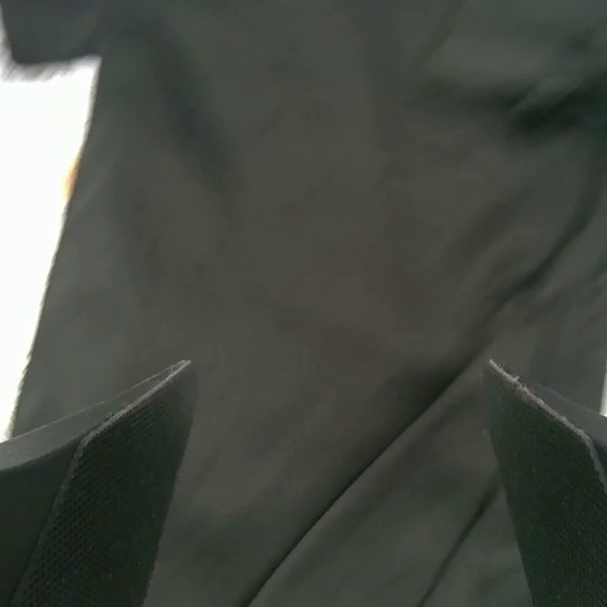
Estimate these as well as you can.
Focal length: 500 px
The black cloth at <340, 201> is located 20 centimetres from the end effector's fingertips.
